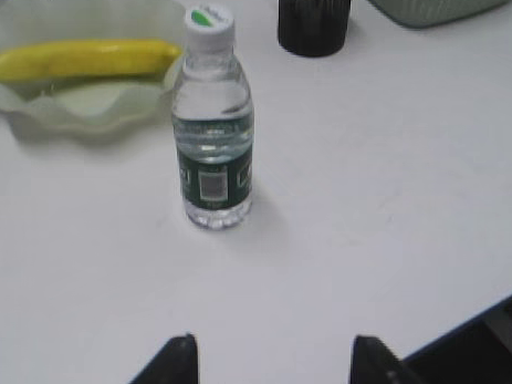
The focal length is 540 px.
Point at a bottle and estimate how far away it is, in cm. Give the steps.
Location: (212, 107)
Edge pixels: (173, 117), (252, 117)
Size in the image = 252 - 173 = 79 px
Real size ≈ 5.5 cm
Depth = focal length × real size / size in the image = 540 × 5.5 / 79 = 37.6 cm
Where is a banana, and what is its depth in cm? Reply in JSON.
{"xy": [87, 55], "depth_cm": 53.3}
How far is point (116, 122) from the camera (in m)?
0.523
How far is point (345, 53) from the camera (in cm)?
60.7
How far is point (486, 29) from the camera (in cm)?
64.3
